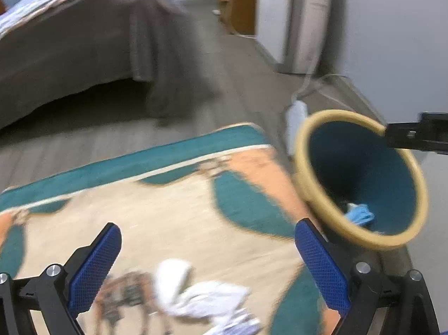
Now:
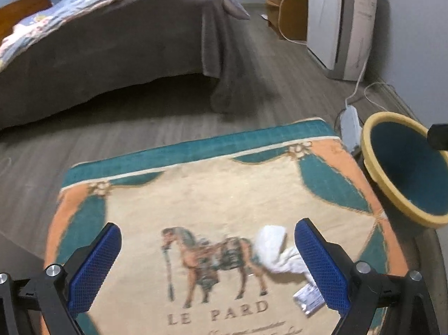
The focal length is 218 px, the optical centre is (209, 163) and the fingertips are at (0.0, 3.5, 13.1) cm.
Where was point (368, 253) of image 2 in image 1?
[295, 291]
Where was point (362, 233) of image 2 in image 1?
[287, 266]
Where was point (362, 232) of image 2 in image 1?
[287, 266]
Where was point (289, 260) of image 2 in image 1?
[191, 301]
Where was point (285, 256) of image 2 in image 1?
[186, 297]
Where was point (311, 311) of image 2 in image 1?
out of view
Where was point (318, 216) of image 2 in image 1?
[230, 247]
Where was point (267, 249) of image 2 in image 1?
[165, 288]
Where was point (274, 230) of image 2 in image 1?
[175, 266]
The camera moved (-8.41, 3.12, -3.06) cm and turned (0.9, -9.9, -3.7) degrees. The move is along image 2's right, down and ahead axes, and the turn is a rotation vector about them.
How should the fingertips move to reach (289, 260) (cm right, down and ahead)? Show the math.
Match in image 1: (191, 301)
Lens distortion: too large to triangulate
Depth by eye ~ 21.2 cm
Right of the camera ~ 8.9 cm
Down from the camera ~ 10.8 cm
Offset = (right, down, depth) - fingertips = (8.9, 10.8, 21.2) - (0.0, 3.5, 13.1) = (8.9, 7.3, 8.1) cm
Would the fingertips close on that exact spot? no
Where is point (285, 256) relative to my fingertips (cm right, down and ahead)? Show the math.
Match in image 1: (186, 297)
Lens distortion: too large to triangulate
Depth by eye ~ 21.7 cm
Right of the camera ~ 8.6 cm
Down from the camera ~ 10.5 cm
Offset = (right, down, depth) - fingertips = (8.6, 10.5, 21.7) - (0.0, 3.5, 13.1) = (8.6, 7.0, 8.6) cm
Would the fingertips close on that exact spot? no
